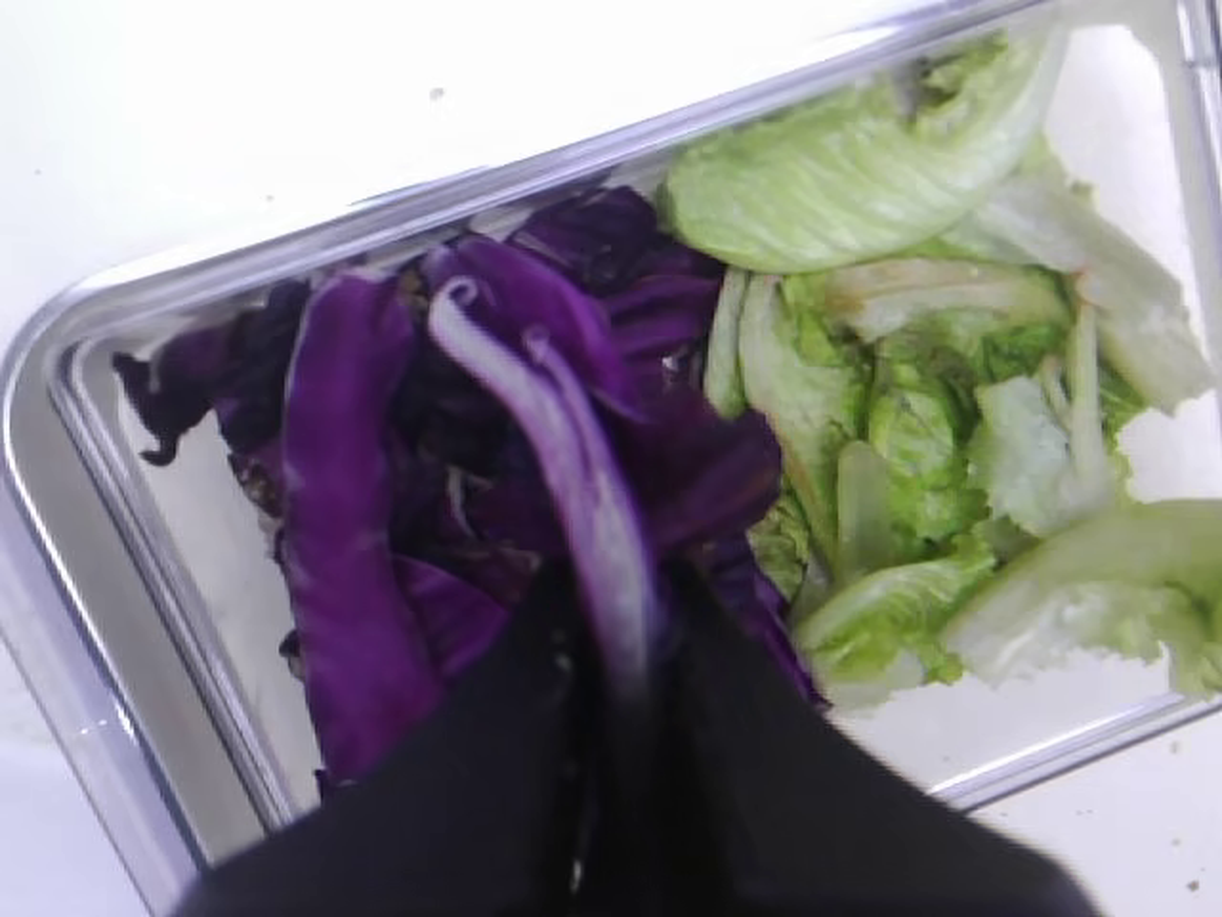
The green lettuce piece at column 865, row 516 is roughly 1.0 cm across.
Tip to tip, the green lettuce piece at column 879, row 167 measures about 7.2 cm.
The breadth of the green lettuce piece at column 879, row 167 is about 3.1 cm.
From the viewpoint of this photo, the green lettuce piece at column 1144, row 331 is 17.7 cm away.
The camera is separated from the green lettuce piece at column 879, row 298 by 17.5 cm.
